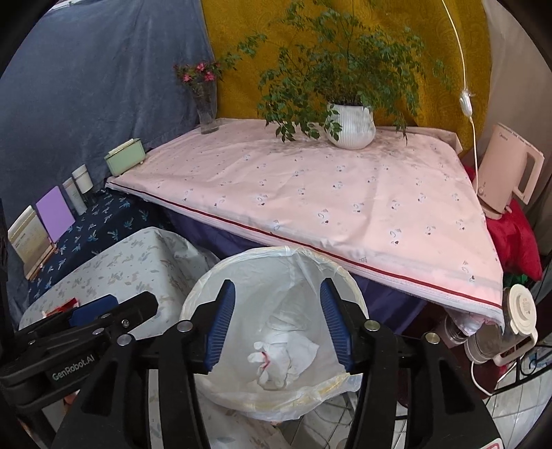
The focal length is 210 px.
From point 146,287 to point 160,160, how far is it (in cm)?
65.8

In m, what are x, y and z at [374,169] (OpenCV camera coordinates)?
(0.239, -0.155, 0.473)

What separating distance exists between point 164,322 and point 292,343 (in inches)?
11.26

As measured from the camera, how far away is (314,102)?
56.8cm

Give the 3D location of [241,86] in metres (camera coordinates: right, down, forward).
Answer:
(-0.181, -0.731, 0.884)

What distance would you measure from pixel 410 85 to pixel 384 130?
1.217 feet

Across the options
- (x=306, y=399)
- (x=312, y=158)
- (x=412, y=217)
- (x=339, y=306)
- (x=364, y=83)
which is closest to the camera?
(x=339, y=306)

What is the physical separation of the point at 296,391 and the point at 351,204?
1.029ft

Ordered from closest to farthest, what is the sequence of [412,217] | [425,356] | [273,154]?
[425,356] → [412,217] → [273,154]

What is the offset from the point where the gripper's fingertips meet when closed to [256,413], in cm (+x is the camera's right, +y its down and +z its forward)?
(-2.4, 15.4, 3.4)

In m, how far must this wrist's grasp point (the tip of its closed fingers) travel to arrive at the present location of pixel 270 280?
0.25

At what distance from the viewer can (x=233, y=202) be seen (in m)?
0.40

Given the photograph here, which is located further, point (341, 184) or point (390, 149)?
point (390, 149)

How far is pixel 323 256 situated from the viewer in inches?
12.42

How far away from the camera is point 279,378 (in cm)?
37.5

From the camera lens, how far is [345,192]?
0.41 meters

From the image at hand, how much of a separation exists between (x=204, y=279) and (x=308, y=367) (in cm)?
28.5

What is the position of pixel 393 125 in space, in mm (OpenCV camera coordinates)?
(453, -416, 670)

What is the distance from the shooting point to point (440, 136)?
55.5 cm

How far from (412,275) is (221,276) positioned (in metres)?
0.28

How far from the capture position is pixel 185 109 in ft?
3.25

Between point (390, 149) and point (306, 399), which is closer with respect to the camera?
point (306, 399)

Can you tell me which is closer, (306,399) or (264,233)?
(306,399)

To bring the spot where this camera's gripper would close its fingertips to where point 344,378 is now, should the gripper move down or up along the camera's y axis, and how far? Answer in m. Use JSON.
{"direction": "down", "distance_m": 0.117}

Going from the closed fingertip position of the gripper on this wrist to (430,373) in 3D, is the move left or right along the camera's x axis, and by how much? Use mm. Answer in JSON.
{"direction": "right", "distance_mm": 52}

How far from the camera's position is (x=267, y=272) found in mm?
365

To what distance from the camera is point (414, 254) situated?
10.35 inches
